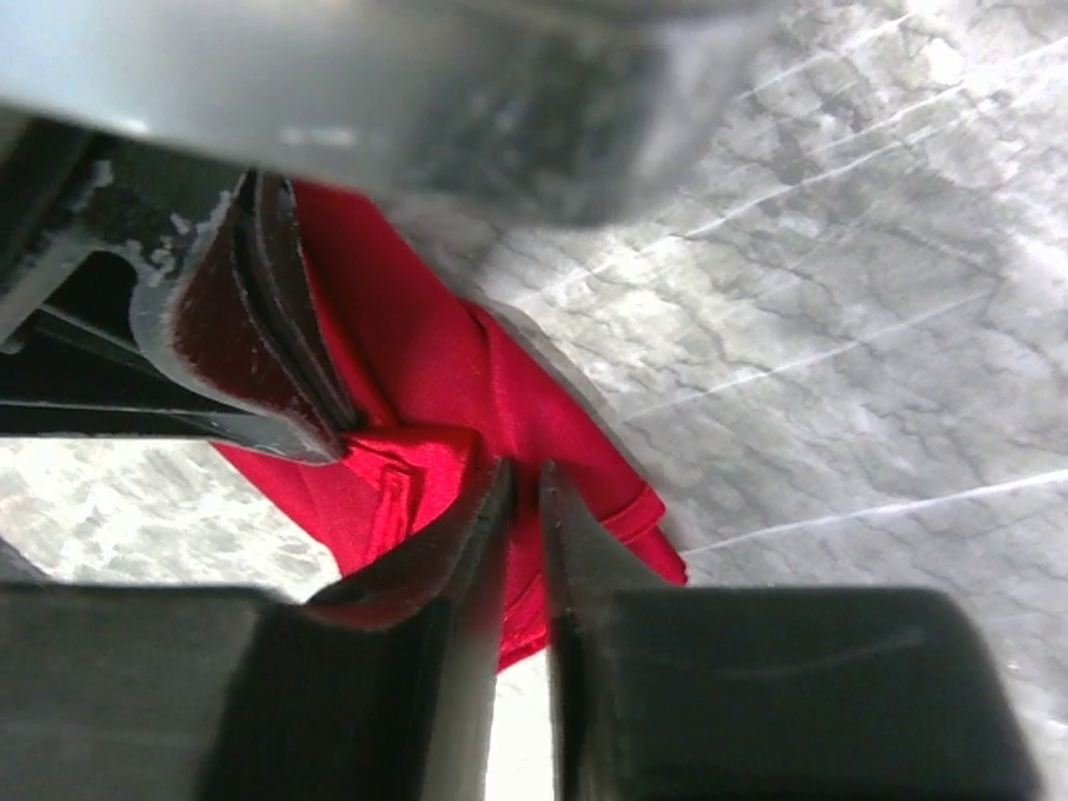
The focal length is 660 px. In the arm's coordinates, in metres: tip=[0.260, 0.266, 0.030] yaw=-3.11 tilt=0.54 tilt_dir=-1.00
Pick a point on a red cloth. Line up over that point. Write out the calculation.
Red cloth: at (454, 396)
Going straight down, the gripper lands at: (546, 443)
Error right in the picture ≈ -0.021 m
Error up in the picture ≈ 0.014 m
Picture right, in the arm's axes = (cos(yaw), sin(yaw)) = (cos(-3.11), sin(-3.11)) = (-1.000, -0.032)
Picture up, in the arm's axes = (-sin(yaw), cos(yaw)) = (0.032, -1.000)
Move = error right × picture right + error up × picture up = -0.021 × (-1.000, -0.032) + 0.014 × (0.032, -1.000) = (0.021, -0.013) m
Goal = tip + move = (0.260, 0.266) + (0.021, -0.013) = (0.281, 0.253) m
Distance to move = √(0.021² + (-0.013)²) = 0.025 m
Lined up already (within 0.02 m)? 0.025 ≥ 0.02, so no
